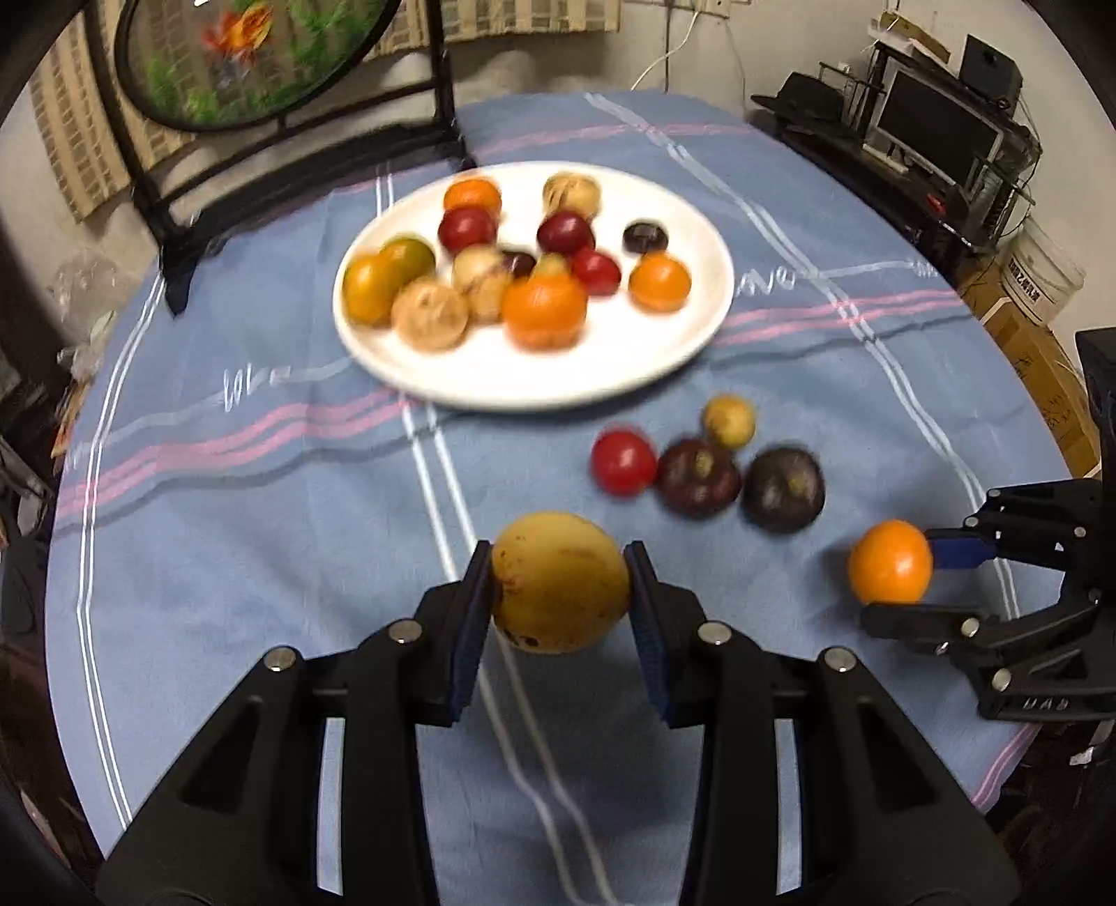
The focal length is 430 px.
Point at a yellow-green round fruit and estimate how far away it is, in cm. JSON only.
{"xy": [559, 573], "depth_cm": 9.6}
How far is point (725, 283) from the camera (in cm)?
23.1
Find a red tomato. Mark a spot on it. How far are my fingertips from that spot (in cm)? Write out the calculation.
Where the fingertips would meet: at (556, 553), depth: about 13.1 cm
Red tomato: at (626, 463), depth: about 18.3 cm
Forward = object depth - fingertip depth = 18.3 - 13.1 = 5.2 cm
Right of the fingertips: about 3.0 cm
Down from the fingertips: about -2.5 cm
Total distance = sqrt(forward^2 + right^2 + down^2) = sqrt(5.2^2 + 3.0^2 + (-2.5)^2) = 6.5 cm
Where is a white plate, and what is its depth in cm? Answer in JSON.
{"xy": [626, 347], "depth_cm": 23.8}
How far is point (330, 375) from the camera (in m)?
0.24
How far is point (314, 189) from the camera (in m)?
0.35
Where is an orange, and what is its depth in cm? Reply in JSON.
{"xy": [889, 561], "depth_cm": 12.1}
